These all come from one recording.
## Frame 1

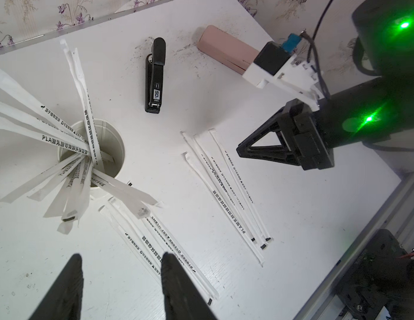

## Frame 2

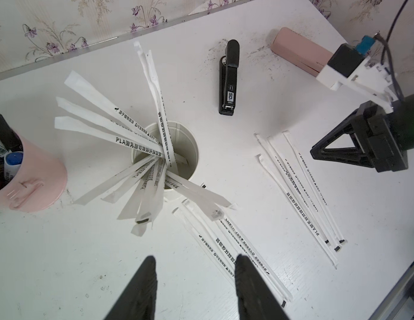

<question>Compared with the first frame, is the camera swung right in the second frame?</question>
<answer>no</answer>
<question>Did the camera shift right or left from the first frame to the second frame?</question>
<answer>left</answer>
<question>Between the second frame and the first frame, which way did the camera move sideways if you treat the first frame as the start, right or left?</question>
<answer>left</answer>
